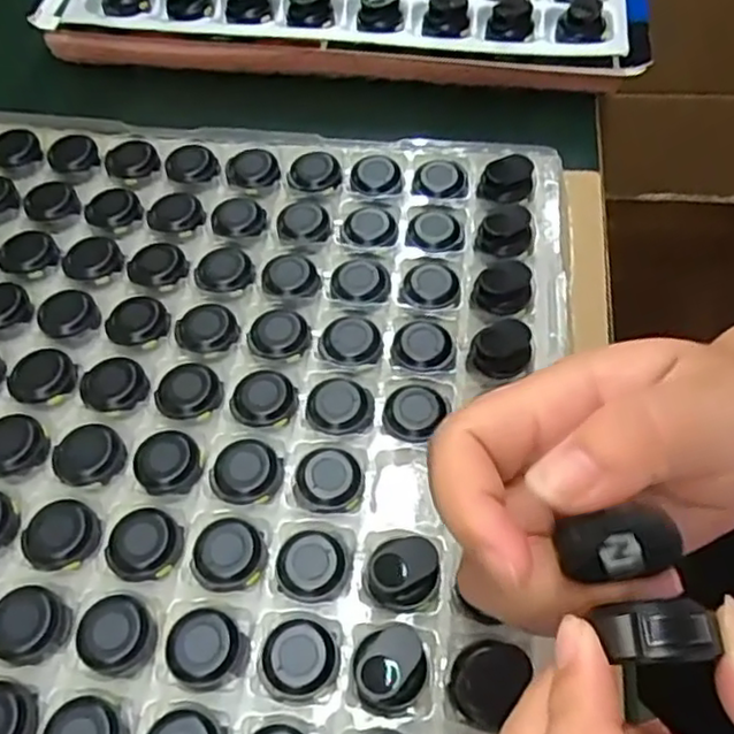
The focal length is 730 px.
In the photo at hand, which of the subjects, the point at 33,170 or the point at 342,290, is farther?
the point at 33,170

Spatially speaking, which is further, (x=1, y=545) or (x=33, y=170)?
(x=33, y=170)

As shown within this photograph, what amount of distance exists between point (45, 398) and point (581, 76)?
359mm

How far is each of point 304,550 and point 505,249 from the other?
19.0 centimetres

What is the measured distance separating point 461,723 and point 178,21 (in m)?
0.428

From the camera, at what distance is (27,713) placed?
10.70 inches

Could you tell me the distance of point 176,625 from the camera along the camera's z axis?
289 millimetres

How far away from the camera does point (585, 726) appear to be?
5.55 inches

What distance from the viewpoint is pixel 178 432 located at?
0.336 m

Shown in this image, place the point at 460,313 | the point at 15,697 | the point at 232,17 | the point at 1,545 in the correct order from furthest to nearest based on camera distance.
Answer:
the point at 232,17 → the point at 460,313 → the point at 1,545 → the point at 15,697

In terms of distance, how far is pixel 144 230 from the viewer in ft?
1.332

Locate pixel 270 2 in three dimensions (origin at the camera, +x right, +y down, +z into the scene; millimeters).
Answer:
(-62, -236, 471)

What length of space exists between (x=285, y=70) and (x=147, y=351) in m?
0.229

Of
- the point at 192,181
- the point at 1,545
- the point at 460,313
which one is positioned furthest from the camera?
the point at 192,181

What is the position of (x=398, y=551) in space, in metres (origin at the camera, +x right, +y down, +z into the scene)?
(0.013, 0.074, 0.292)

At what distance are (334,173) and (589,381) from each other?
0.861 ft

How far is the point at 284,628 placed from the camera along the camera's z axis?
287 mm

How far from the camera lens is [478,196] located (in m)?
0.405

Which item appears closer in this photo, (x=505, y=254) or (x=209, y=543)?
(x=209, y=543)

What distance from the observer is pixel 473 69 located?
1.492ft

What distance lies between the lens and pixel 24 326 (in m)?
0.367

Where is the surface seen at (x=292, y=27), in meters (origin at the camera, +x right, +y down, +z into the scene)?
(-0.046, -0.211, 0.452)

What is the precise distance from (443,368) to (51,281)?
0.697ft
